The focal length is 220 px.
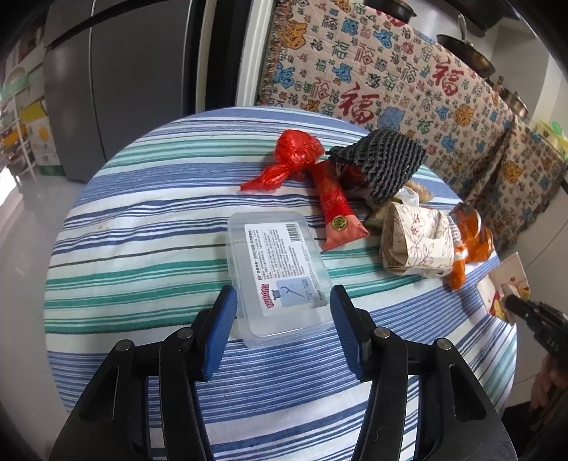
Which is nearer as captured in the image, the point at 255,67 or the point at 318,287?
the point at 318,287

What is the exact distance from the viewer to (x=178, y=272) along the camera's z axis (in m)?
0.149

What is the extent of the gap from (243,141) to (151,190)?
0.458ft

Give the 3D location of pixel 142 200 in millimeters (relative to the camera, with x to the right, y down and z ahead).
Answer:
(-130, -32, 175)

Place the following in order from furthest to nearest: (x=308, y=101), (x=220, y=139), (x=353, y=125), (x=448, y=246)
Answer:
(x=308, y=101)
(x=353, y=125)
(x=220, y=139)
(x=448, y=246)

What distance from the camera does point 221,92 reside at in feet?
1.529

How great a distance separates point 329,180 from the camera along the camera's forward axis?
202mm

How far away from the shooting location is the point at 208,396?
0.324 feet

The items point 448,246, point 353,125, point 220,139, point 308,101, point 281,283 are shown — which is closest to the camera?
point 281,283

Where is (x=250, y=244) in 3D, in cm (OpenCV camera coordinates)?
(-2.2, 0.6, 15.3)

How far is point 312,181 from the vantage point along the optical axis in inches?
9.27

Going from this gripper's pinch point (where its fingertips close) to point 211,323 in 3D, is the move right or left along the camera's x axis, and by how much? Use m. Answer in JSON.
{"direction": "left", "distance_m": 0.029}

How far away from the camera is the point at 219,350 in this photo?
83mm

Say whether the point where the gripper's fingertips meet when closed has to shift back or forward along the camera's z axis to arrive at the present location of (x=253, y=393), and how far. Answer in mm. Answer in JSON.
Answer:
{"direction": "back", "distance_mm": 25}

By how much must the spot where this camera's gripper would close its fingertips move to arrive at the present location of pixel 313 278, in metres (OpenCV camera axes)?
(0.022, -0.005, 0.015)

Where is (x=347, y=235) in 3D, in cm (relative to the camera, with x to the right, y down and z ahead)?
(5.2, 0.0, 16.9)

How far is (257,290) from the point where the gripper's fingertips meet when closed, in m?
0.015

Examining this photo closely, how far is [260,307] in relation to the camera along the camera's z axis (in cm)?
12.8

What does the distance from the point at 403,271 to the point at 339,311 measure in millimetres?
100

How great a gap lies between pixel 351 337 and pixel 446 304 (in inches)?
6.61

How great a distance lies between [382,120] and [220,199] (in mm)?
599

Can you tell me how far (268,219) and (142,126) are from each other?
2.136 feet

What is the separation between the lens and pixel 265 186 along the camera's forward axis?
0.647 ft

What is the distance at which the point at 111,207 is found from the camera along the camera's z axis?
0.166m

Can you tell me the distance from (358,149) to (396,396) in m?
0.194

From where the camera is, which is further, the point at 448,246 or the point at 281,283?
the point at 448,246

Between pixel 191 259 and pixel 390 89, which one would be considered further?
pixel 390 89
